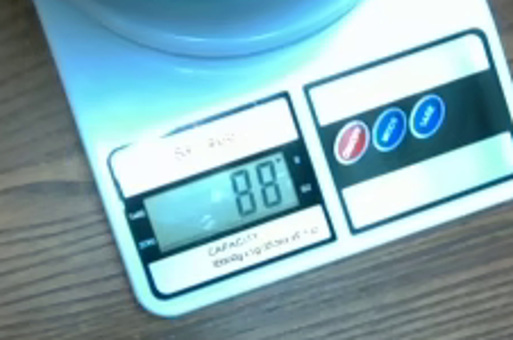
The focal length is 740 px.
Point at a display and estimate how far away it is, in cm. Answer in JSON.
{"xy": [244, 193], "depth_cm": 26.1}
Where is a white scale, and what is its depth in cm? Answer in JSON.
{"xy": [307, 148], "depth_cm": 26.1}
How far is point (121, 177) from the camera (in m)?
0.258
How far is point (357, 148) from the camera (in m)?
0.261
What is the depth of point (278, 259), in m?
0.262
